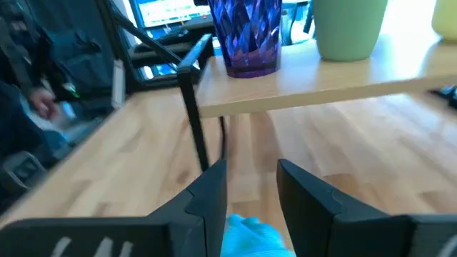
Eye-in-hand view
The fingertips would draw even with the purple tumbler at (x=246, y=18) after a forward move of 14.2cm.
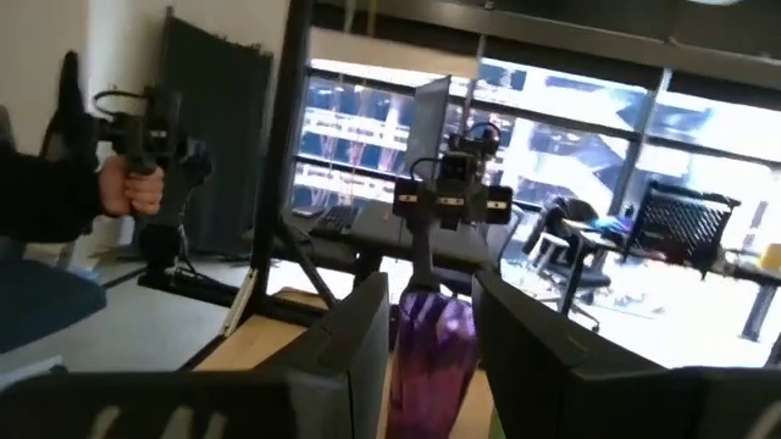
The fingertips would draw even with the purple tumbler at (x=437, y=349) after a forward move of 22.0cm.
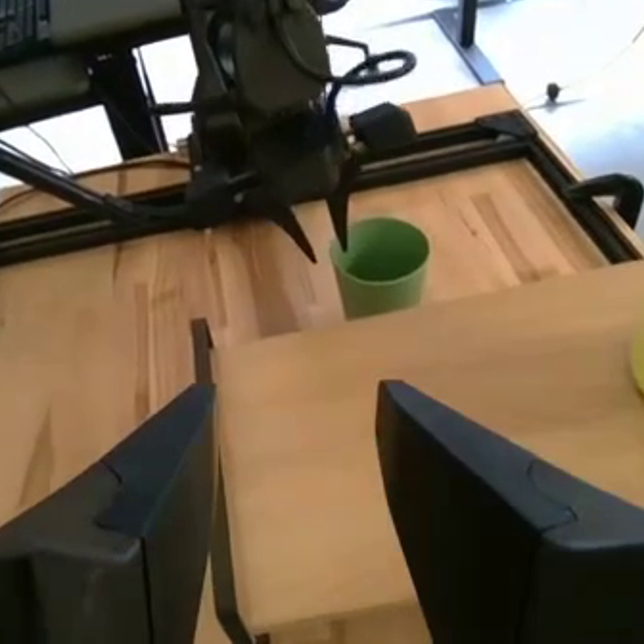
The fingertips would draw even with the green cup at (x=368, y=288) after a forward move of 40.0cm.
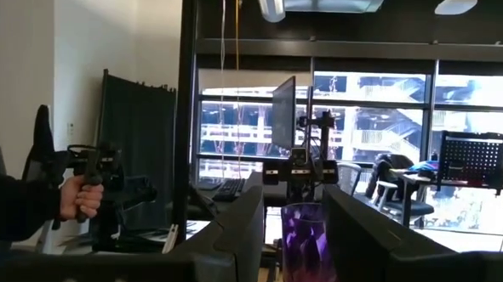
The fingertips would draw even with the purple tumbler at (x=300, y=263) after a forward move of 18.3cm.
